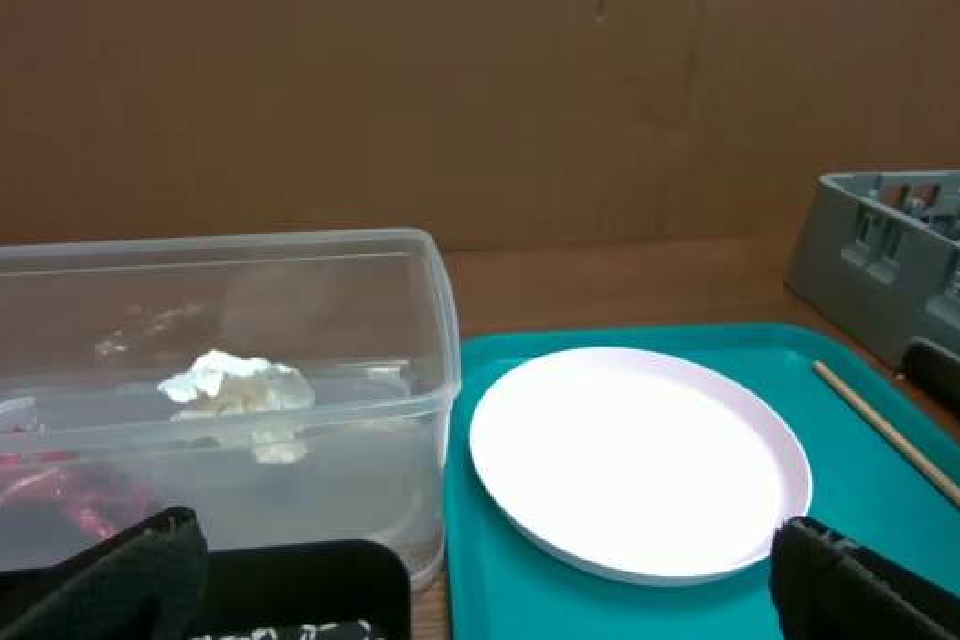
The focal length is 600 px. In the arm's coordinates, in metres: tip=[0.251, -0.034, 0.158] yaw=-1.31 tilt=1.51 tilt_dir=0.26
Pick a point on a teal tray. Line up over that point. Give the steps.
Teal tray: pixel (536, 609)
Going straight down, the gripper lands: below the picture
Gap right in the picture ≈ 0.024 m
Gap up in the picture ≈ 0.103 m
Picture right, in the arm's axes = (cos(yaw), sin(yaw)) = (cos(-1.31), sin(-1.31)) = (0.258, -0.966)
Picture up, in the arm's axes = (-sin(yaw), cos(yaw)) = (0.966, 0.258)
Move = gap right * picture right + gap up * picture up = 0.024 * (0.258, -0.966) + 0.103 * (0.966, 0.258) = (0.106, 0.003) m
Goal = tip + move = (0.251, -0.034) + (0.106, 0.003) = (0.357, -0.031) m
Distance to move = sqrt(0.106^2 + 0.003^2) = 0.106 m
Already lined up (within 0.02 m)? 0.106 >= 0.02, so no
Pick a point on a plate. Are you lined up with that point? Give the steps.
Plate: pixel (642, 467)
Going straight down, the gripper lands: below the picture
Gap right in the picture ≈ 0.090 m
Gap up in the picture ≈ 0.190 m
Picture right, in the arm's axes = (cos(yaw), sin(yaw)) = (cos(-1.31), sin(-1.31)) = (0.258, -0.966)
Picture up, in the arm's axes = (-sin(yaw), cos(yaw)) = (0.966, 0.258)
Move = gap right * picture right + gap up * picture up = 0.090 * (0.258, -0.966) + 0.190 * (0.966, 0.258) = (0.207, -0.038) m
Goal = tip + move = (0.251, -0.034) + (0.207, -0.038) = (0.458, -0.072) m
Distance to move = sqrt(0.207^2 + (-0.038)^2) = 0.210 m
Lined up (within 0.02 m)? 0.210 >= 0.02, so no
